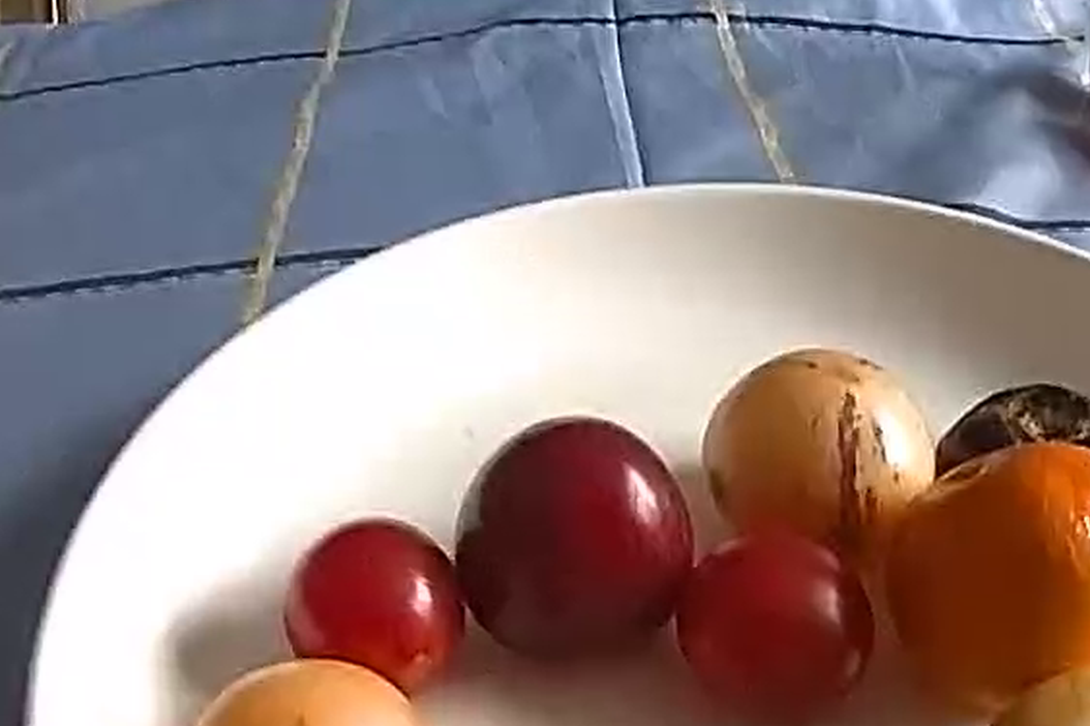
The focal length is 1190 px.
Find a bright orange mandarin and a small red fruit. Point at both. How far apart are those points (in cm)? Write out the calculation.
Bright orange mandarin: pixel (1025, 570), depth ≈ 17.9 cm
Small red fruit: pixel (368, 597), depth ≈ 18.4 cm
Gap in the image plane ≈ 10.2 cm
Depth gap = 18.4 - 17.9 = 0.5 cm
Straight-line distance = sqrt(gap in the image plane^2 + depth gap^2) = sqrt(10.2^2 + 0.5^2) = 10.2 cm
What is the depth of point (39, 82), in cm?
41.0
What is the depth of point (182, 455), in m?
0.205
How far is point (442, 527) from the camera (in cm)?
23.2
